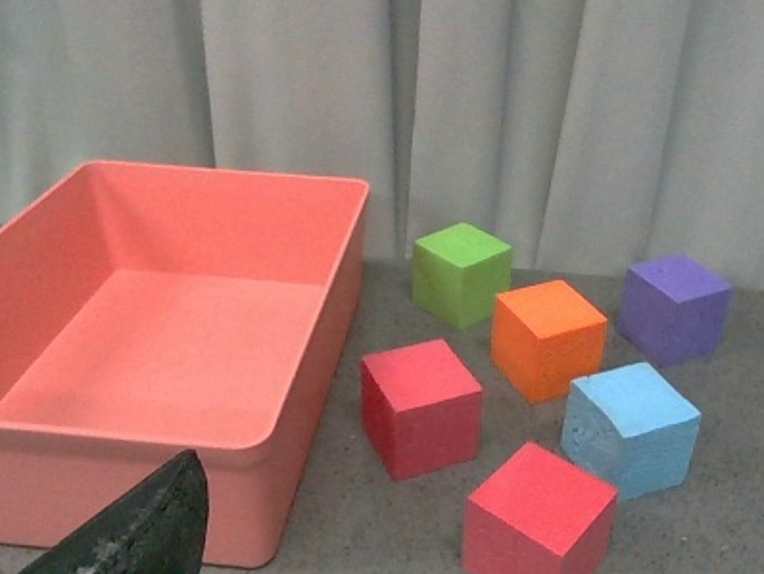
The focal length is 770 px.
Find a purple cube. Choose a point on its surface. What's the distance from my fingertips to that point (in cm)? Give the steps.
Where the fingertips would meet: pixel (528, 480), depth ≈ 10.2 cm
Purple cube: pixel (674, 302), depth ≈ 57.8 cm
Forward = object depth - fingertip depth = 57.8 - 10.2 = 47.6 cm
Right of the fingertips ≈ 15.9 cm
Down from the fingertips ≈ -4.8 cm
Straight-line distance = √(forward² + right² + down²) = √(47.6² + 15.9² + (-4.8)²) = 50.4 cm
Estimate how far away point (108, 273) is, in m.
0.670
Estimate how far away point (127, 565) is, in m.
0.078
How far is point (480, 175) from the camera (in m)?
0.683
